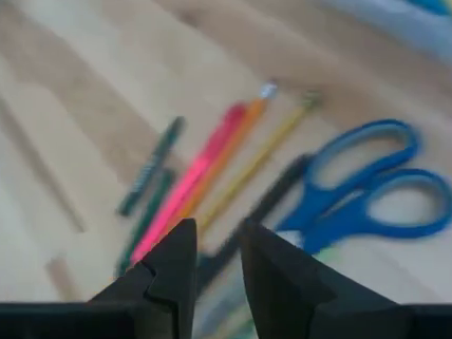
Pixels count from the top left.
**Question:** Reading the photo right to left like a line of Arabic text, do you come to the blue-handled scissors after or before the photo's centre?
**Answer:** before

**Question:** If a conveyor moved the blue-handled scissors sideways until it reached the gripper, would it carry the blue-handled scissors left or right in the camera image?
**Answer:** left

